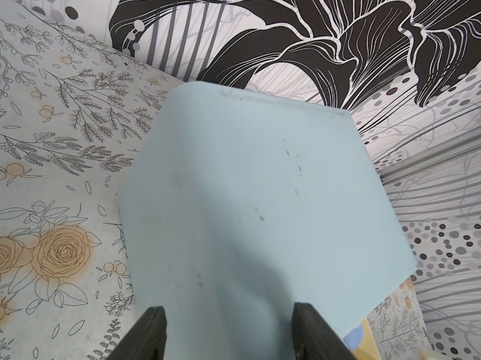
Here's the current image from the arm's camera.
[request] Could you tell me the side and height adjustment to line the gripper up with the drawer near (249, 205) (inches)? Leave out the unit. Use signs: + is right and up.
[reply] [0.4, 1.2]
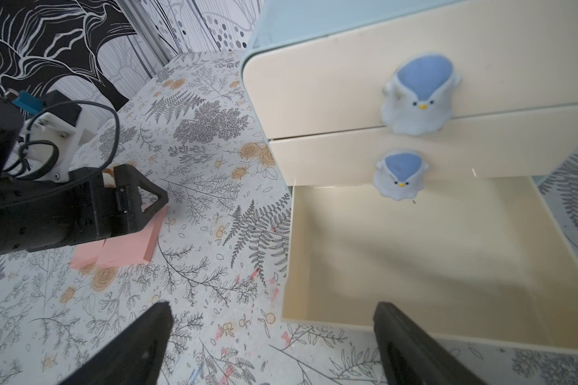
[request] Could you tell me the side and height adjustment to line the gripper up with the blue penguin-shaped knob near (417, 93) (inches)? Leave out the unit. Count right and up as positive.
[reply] [2.3, 3.2]
